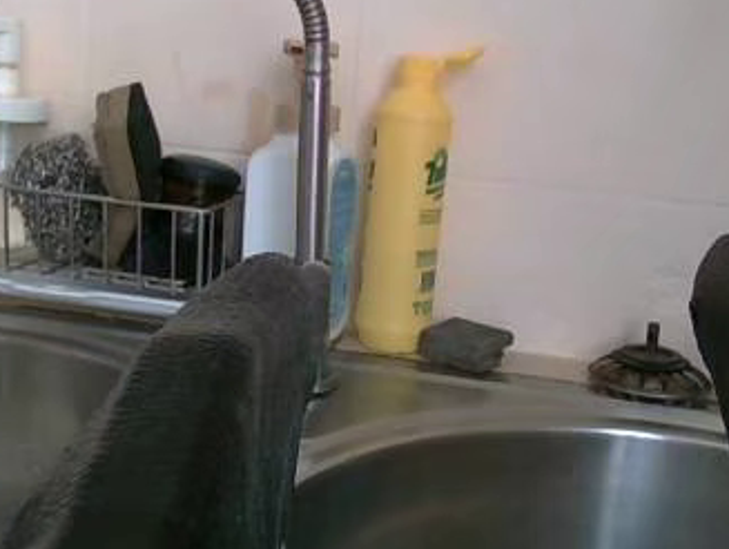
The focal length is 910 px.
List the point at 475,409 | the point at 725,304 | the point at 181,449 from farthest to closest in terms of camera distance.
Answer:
the point at 475,409 → the point at 725,304 → the point at 181,449

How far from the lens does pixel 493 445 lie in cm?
49.2

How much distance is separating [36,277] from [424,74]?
27.9cm

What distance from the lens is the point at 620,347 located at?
598 millimetres

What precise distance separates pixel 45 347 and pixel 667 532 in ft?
1.235

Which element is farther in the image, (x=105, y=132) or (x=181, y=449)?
(x=105, y=132)

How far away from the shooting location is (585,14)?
1.839 ft

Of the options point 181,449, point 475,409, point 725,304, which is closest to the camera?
point 181,449

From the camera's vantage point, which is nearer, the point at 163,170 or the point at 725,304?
the point at 725,304

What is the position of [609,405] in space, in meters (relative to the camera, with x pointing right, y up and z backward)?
(0.145, -0.077, -0.531)

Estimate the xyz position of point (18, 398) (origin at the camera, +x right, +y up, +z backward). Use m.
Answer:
(-0.206, -0.073, -0.565)

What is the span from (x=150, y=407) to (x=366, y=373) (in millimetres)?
489

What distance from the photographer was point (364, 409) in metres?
0.510

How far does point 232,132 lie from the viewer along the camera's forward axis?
2.051ft

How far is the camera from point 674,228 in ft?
1.886

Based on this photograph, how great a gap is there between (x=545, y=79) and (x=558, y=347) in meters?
0.178

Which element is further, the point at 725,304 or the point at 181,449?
the point at 725,304

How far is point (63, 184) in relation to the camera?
585 millimetres

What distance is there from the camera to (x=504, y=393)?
547 mm

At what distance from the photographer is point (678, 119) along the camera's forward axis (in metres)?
0.561

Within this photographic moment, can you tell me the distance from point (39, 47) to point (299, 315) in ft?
2.021

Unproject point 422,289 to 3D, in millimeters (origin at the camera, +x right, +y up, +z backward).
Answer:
(37, -9, -580)

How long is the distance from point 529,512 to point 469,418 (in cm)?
5.9
